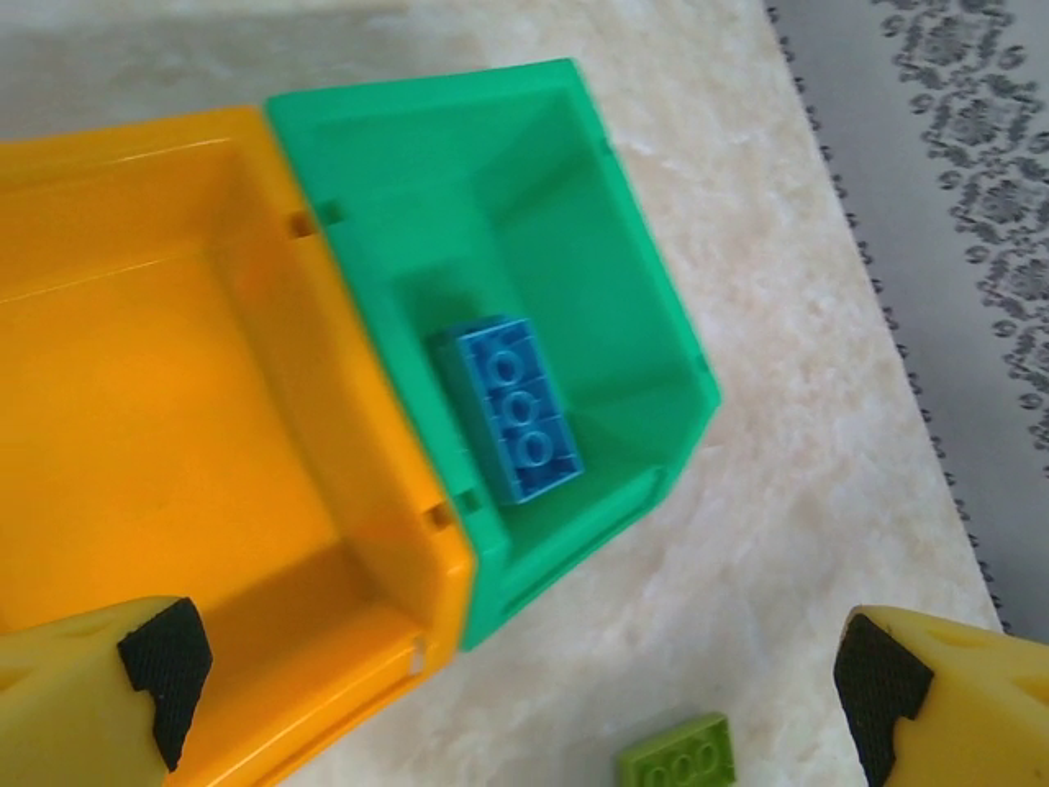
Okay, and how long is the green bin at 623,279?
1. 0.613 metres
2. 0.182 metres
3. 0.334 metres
2
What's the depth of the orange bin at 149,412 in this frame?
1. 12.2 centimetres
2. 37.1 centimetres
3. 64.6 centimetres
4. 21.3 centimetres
4
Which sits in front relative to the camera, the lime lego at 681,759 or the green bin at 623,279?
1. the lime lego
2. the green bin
2
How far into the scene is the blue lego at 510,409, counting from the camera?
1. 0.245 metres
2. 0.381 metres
1
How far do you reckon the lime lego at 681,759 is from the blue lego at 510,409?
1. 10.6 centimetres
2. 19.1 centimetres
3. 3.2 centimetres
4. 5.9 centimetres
2
